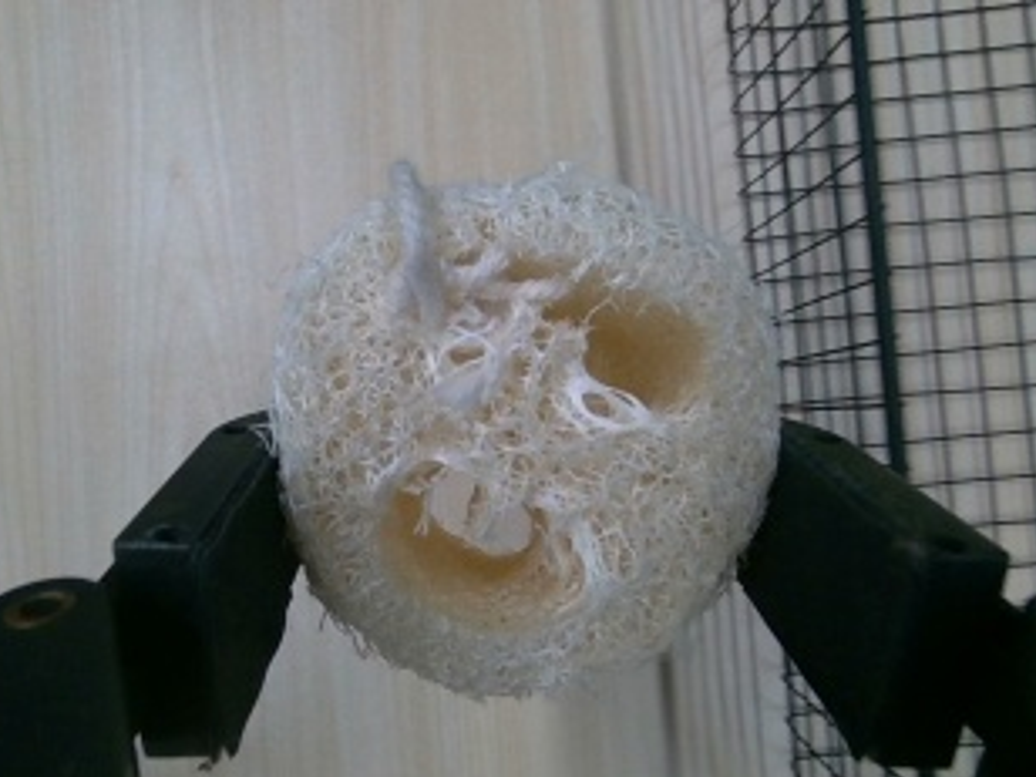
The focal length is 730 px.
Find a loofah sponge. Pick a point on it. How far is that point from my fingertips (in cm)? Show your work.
Where the fingertips would meet: at (504, 445), depth ~ 11.2 cm
Loofah sponge: at (523, 412), depth ~ 6.8 cm
Forward = object depth - fingertip depth = 6.8 - 11.2 = -4.4 cm
Right of the fingertips ~ -0.2 cm
Down from the fingertips ~ -0.6 cm
Total distance = sqrt(forward**2 + right**2 + down**2) = sqrt((-4.4)**2 + (-0.2)**2 + (-0.6)**2) = 4.4 cm
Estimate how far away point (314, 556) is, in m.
0.074
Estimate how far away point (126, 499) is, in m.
0.228
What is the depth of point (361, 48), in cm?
23.1
